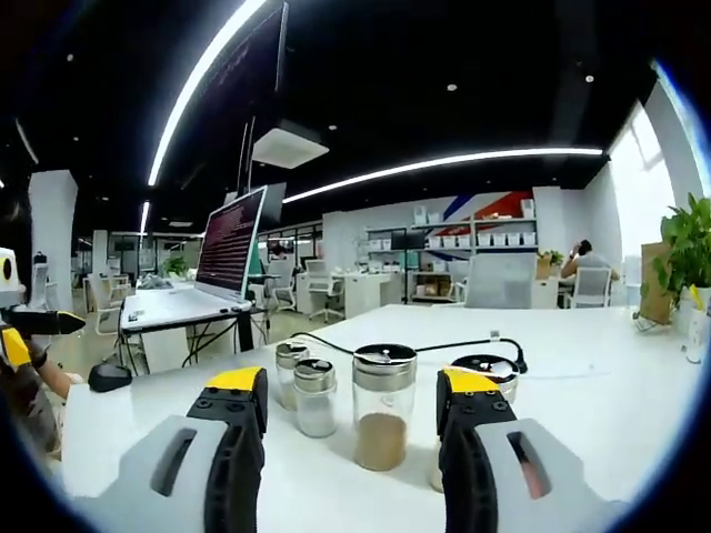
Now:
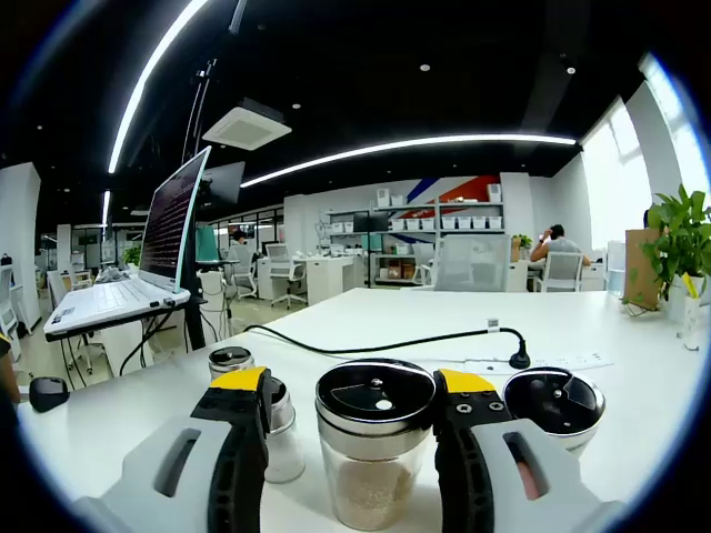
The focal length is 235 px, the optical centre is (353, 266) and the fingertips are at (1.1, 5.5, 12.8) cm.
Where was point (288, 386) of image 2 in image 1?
[333, 366]
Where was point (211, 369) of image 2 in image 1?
[279, 357]
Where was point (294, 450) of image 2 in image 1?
[332, 412]
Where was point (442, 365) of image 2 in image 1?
[449, 367]
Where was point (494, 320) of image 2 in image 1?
[496, 331]
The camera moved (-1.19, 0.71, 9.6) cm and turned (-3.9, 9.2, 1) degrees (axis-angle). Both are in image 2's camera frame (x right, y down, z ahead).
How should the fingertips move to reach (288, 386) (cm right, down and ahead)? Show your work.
Same point in image 1: (333, 366)
Lens distortion: too large to triangulate
Estimated depth ≈ 28.1 cm
Right of the camera ≈ -8.9 cm
Down from the camera ≈ 16.5 cm
Offset = (right, down, depth) - fingertips = (-8.9, 16.5, 28.1) - (1.1, 5.5, 12.8) = (-10.0, 11.0, 15.3) cm
Between the fingers? no
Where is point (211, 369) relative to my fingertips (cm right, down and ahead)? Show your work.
Same point in image 1: (279, 357)
Lens distortion: too large to triangulate
Estimated depth ≈ 16.7 cm
Right of the camera ≈ -12.7 cm
Down from the camera ≈ 9.2 cm
Offset = (right, down, depth) - fingertips = (-12.7, 9.2, 16.7) - (1.1, 5.5, 12.8) = (-13.8, 3.7, 3.9) cm
Between the fingers? no
